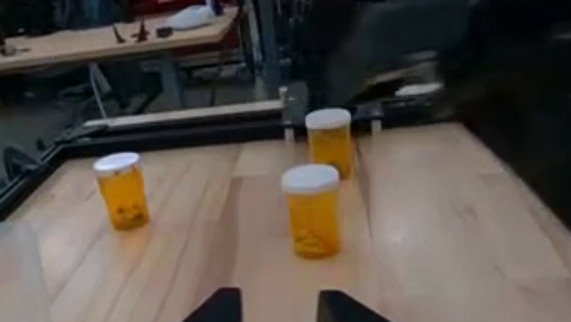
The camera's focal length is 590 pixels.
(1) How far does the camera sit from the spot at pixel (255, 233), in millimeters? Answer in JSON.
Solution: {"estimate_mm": 527}
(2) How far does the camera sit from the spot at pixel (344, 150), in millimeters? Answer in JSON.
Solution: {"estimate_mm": 617}
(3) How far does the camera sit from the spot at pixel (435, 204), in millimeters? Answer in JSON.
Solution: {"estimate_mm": 548}
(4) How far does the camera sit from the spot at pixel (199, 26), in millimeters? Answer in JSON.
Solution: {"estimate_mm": 2263}
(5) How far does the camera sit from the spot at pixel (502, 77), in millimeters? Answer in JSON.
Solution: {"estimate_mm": 204}
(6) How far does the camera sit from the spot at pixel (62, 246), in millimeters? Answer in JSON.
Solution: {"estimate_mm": 538}
